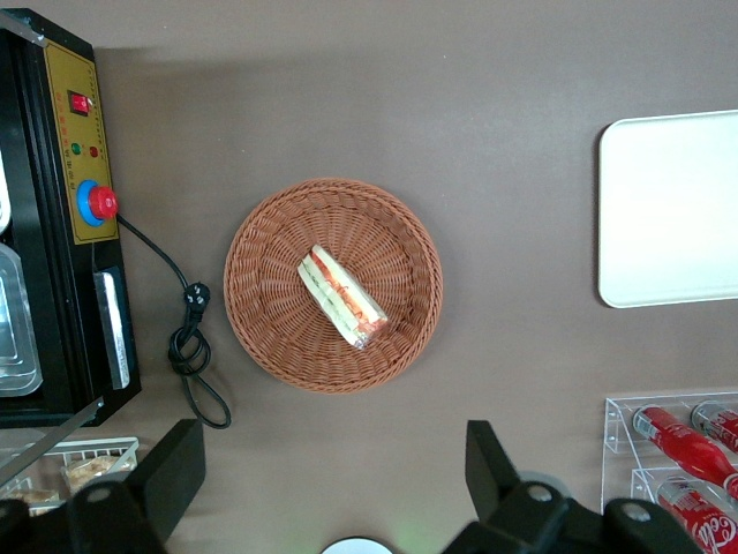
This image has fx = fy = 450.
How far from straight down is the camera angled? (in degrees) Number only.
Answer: 10
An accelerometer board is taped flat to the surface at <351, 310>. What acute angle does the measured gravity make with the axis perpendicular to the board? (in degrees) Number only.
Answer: 40
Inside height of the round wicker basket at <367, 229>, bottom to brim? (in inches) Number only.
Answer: 1.7
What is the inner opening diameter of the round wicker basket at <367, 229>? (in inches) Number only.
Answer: 10.8
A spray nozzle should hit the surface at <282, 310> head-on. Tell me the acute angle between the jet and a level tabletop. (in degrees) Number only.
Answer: 89
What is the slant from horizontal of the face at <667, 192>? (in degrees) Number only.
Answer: 0
